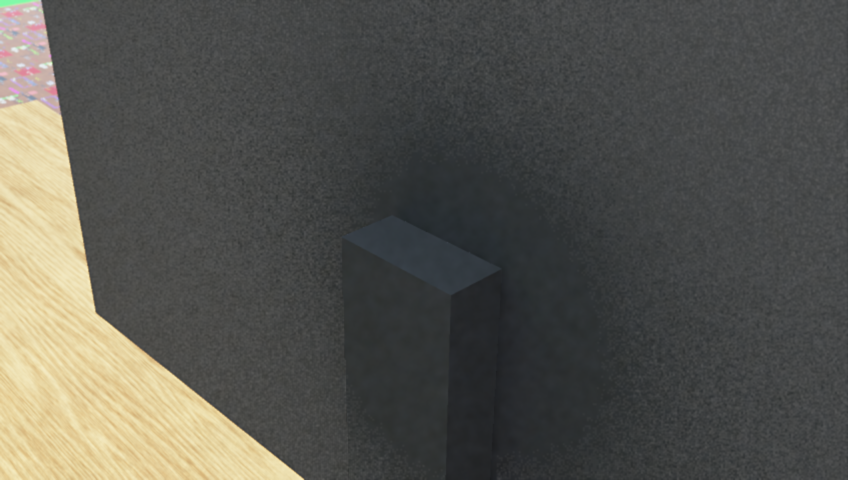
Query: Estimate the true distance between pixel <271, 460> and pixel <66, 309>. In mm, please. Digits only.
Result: 270
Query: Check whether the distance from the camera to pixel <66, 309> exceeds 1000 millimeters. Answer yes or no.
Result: No
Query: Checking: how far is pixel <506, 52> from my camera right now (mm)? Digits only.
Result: 305
